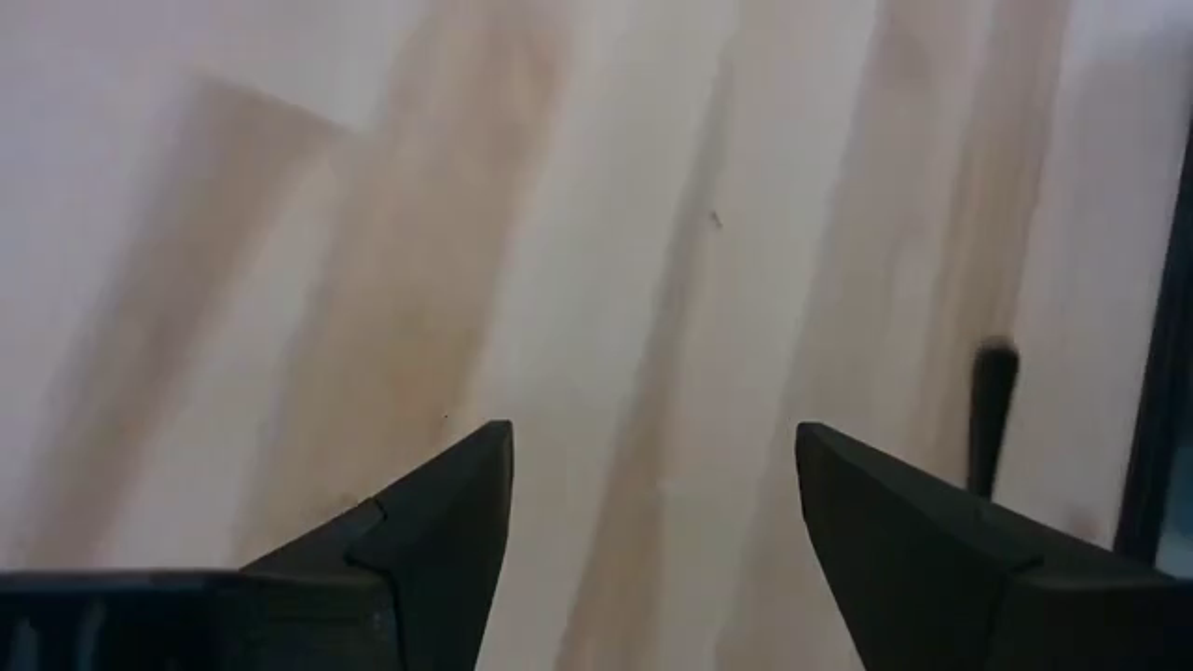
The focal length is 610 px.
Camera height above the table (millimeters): 166
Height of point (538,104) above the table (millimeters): 0
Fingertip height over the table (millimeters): 62
